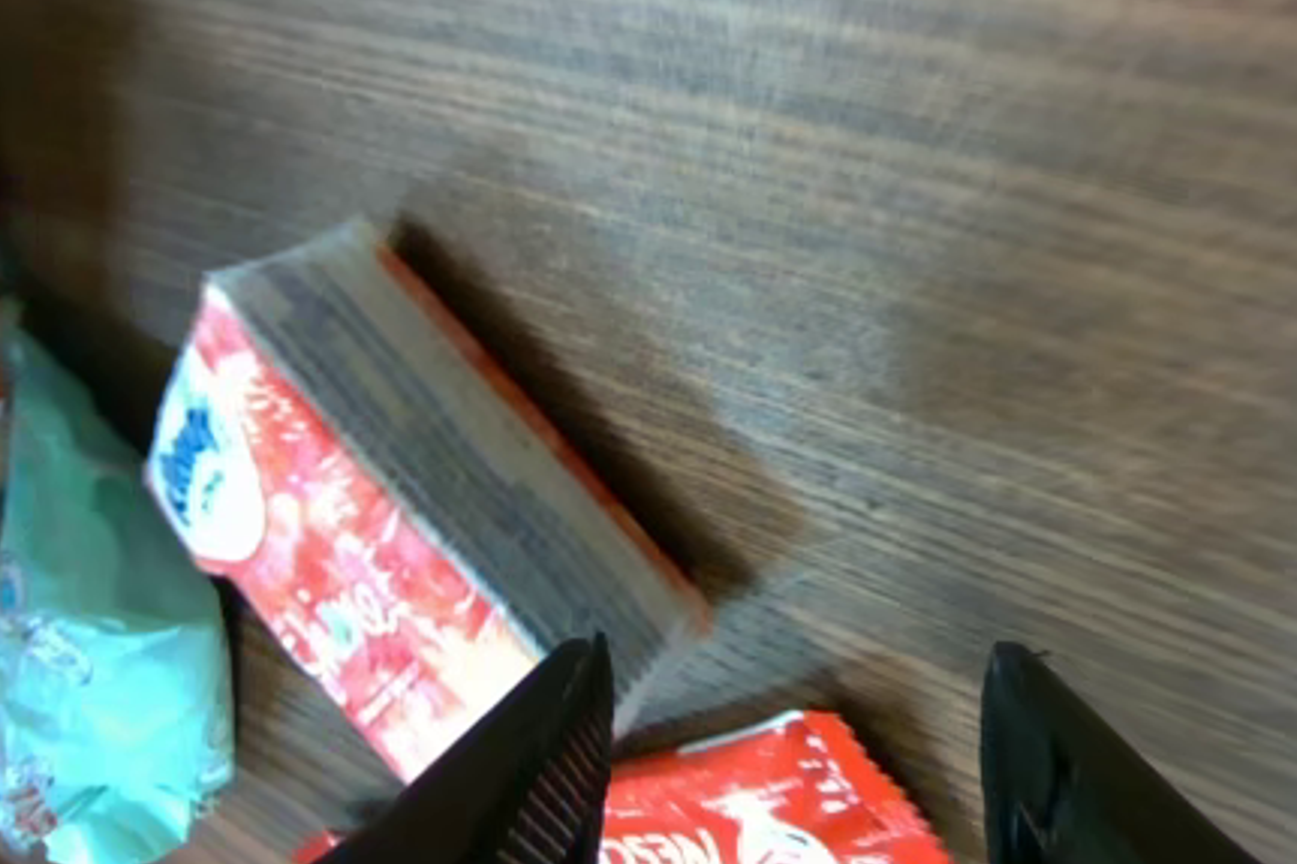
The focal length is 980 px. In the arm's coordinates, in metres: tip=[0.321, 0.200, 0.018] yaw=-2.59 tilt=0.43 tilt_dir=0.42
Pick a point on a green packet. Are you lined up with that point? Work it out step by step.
Green packet: pixel (91, 748)
Going straight down, the gripper lands at: (892, 533)
Error right in the picture ≈ -0.144 m
Error up in the picture ≈ -0.071 m
Picture right, in the arm's axes = (cos(yaw), sin(yaw)) = (cos(-2.59), sin(-2.59)) = (-0.852, -0.524)
Picture up, in the arm's axes = (-sin(yaw), cos(yaw)) = (0.524, -0.852)
Move = error right × picture right + error up × picture up = -0.144 × (-0.852, -0.524) + (-0.071) × (0.524, -0.852) = (0.085, 0.136) m
New position = tip + move = (0.321, 0.200) + (0.085, 0.136) = (0.406, 0.336) m
Distance to move = √(0.085² + 0.136²) = 0.160 m
Lined up (within 0.02 m)? 0.160 ≥ 0.02, so no
